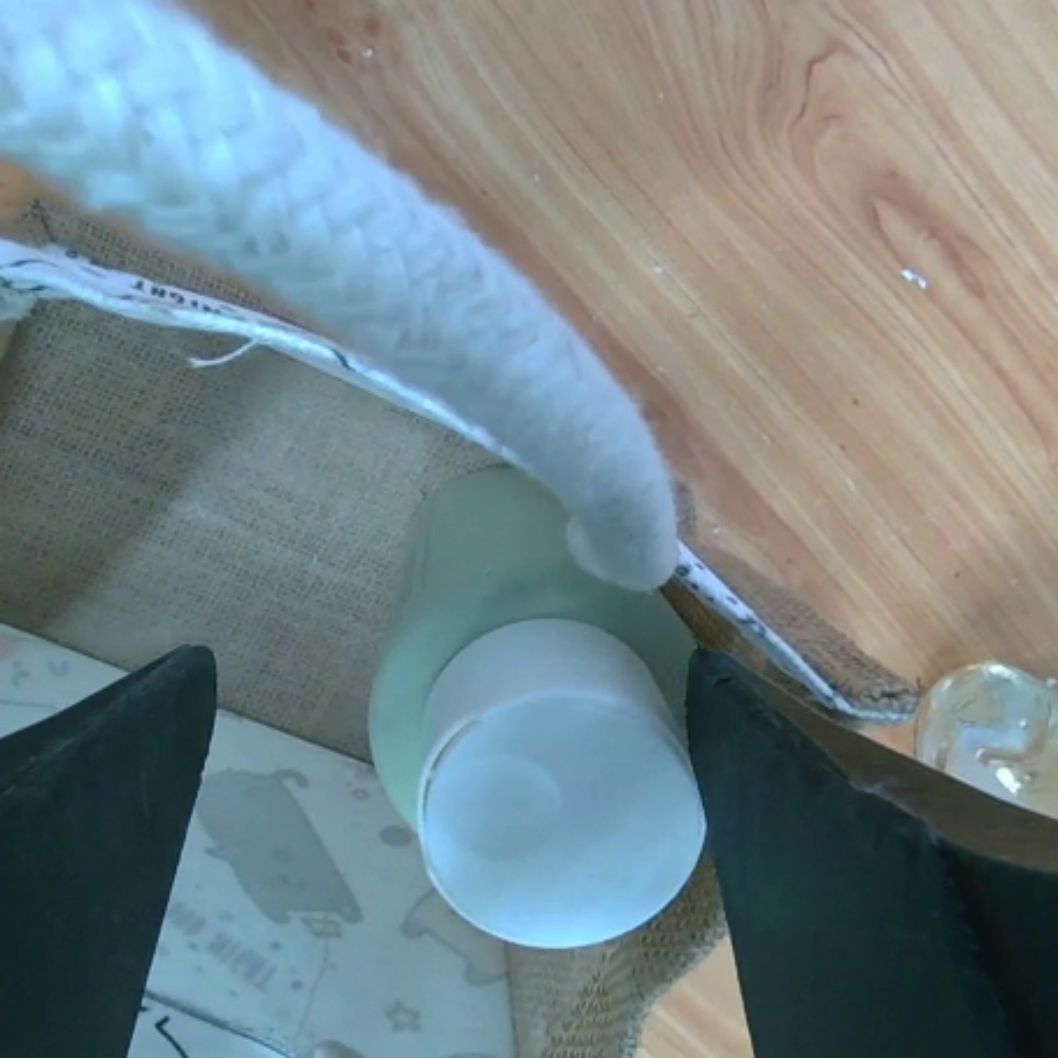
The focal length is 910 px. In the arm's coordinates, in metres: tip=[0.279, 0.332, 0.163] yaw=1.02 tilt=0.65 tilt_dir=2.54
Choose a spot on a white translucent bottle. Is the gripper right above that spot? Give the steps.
White translucent bottle: at (526, 703)
Spot straight below the gripper: (447, 671)
Error right in the picture ≈ 0.011 m
Error up in the picture ≈ 0.001 m
Picture right, in the arm's axes = (cos(yaw), sin(yaw)) = (cos(1.02), sin(1.02)) = (0.523, 0.852)
Picture up, in the arm's axes = (-sin(yaw), cos(yaw)) = (-0.852, 0.523)
Move = error right × picture right + error up × picture up = 0.011 × (0.523, 0.852) + 0.001 × (-0.852, 0.523) = (0.005, 0.010) m
Goal = tip + move = (0.279, 0.332) + (0.005, 0.010) = (0.284, 0.342) m
Length of the move = √(0.005² + 0.010²) = 0.011 m
Lined up (within 0.02 m)? 0.011 < 0.02, so yes
